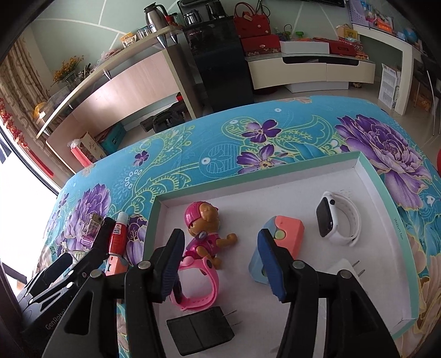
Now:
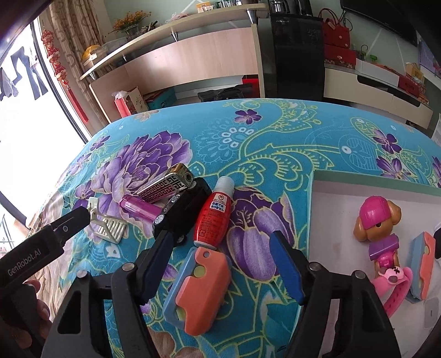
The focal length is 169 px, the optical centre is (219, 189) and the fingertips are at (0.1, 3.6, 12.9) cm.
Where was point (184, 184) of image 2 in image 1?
[99, 224]
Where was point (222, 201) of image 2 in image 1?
[118, 228]
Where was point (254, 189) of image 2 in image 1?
[139, 215]
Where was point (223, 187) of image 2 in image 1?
[119, 219]
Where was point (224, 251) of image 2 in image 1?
[125, 255]
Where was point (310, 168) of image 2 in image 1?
[171, 188]
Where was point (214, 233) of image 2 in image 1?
[115, 247]
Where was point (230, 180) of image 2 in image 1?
[123, 214]
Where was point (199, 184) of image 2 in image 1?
[108, 221]
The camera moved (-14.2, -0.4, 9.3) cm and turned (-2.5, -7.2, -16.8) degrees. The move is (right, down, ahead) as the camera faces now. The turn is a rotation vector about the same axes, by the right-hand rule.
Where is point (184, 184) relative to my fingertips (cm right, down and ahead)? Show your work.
In image 1: (99, 224)
Lens distortion: too large to triangulate
Depth ≈ 14.9 cm
Right of the camera = (x - centre x) × depth / focal length = (184 - 219) × 14.9 / 169 = -3.1 cm
Down from the camera = (y - centre y) × depth / focal length = (184 - 189) × 14.9 / 169 = -0.4 cm
From the fingertips = (right, down, depth) - fingertips = (-3.1, -0.4, 14.9) - (0.1, 3.6, 12.9) = (-3.2, -4.0, 2.0) cm
If I closed now, would that point be between the fingertips? no
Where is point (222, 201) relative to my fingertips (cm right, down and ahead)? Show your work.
In image 1: (118, 228)
Lens distortion: too large to triangulate
Depth ≈ 15.4 cm
Right of the camera = (x - centre x) × depth / focal length = (222 - 219) × 15.4 / 169 = 0.3 cm
Down from the camera = (y - centre y) × depth / focal length = (201 - 189) × 15.4 / 169 = 1.1 cm
From the fingertips = (right, down, depth) - fingertips = (0.3, 1.1, 15.4) - (0.1, 3.6, 12.9) = (0.2, -2.5, 2.5) cm
If I closed now, would that point be between the fingertips? no
